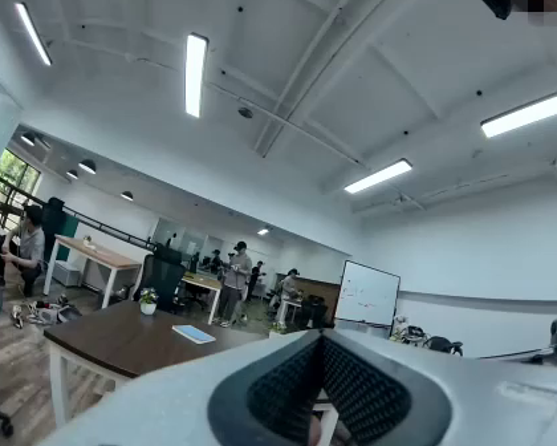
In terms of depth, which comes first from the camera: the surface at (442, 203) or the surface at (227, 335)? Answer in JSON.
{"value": "surface at (227, 335)"}
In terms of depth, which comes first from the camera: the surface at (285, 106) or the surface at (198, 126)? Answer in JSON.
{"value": "surface at (285, 106)"}
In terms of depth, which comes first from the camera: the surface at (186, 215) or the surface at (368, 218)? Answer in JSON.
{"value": "surface at (368, 218)"}
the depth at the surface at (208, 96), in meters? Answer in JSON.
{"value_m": 3.16}
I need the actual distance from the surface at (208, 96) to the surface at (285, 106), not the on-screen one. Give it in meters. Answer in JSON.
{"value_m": 1.40}
